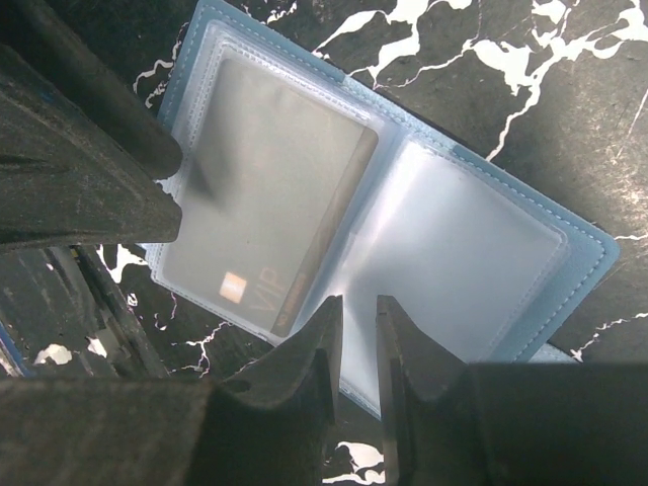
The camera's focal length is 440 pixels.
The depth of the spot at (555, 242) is 127mm.
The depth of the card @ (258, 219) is 155mm.
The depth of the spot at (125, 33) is 173mm.
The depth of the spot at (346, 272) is 155mm.
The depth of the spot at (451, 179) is 134mm.
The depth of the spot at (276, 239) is 156mm.
